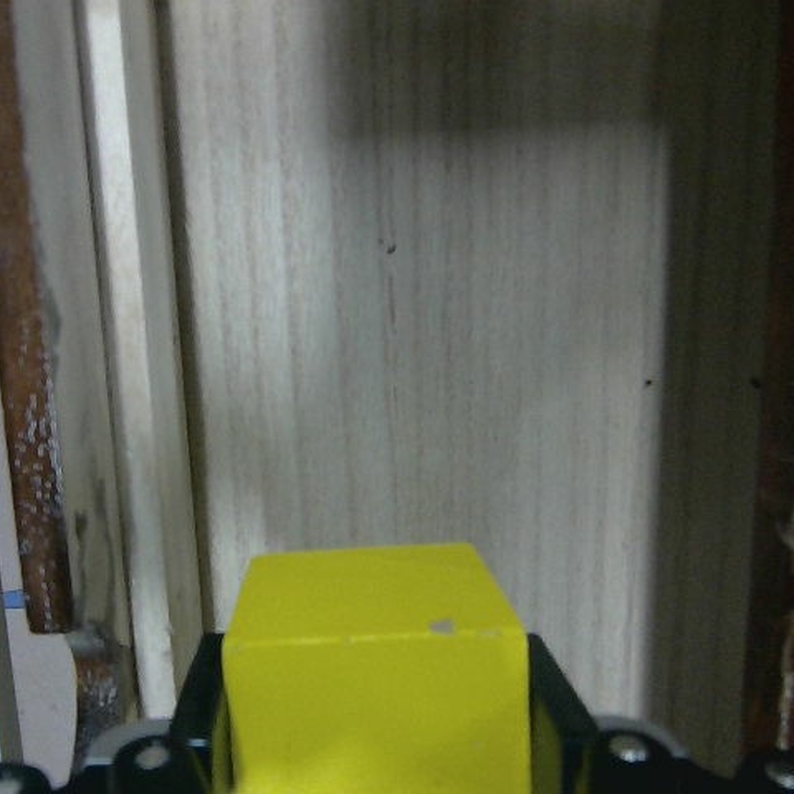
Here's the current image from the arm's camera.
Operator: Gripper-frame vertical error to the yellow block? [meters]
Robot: 0.018m up.
